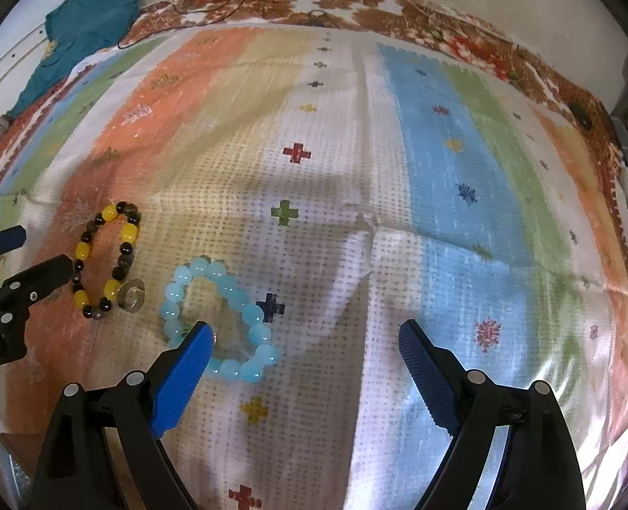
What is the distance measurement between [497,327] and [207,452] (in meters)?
0.194

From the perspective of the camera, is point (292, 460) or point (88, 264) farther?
point (88, 264)

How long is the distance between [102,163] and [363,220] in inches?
9.46

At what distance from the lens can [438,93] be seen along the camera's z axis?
0.844ft

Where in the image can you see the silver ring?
(133, 296)

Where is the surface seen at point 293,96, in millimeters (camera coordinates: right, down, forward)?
(-19, -151, 214)

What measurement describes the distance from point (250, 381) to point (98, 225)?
0.545 ft

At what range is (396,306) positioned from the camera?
0.452 feet

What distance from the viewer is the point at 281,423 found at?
11.1cm

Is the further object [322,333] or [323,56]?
[323,56]

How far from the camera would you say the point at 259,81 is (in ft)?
0.748

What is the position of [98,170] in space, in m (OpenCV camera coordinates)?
(-0.201, -0.080, 0.170)

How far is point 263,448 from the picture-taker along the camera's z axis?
0.105m

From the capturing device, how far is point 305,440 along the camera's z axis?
107mm

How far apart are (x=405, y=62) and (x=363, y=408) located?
0.421 metres

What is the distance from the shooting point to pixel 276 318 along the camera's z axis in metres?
0.135

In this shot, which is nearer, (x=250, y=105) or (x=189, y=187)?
(x=189, y=187)

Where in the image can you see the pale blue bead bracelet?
[244,315]

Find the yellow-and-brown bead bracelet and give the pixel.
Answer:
[107,260]

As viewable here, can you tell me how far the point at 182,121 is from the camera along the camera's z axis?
0.647 feet
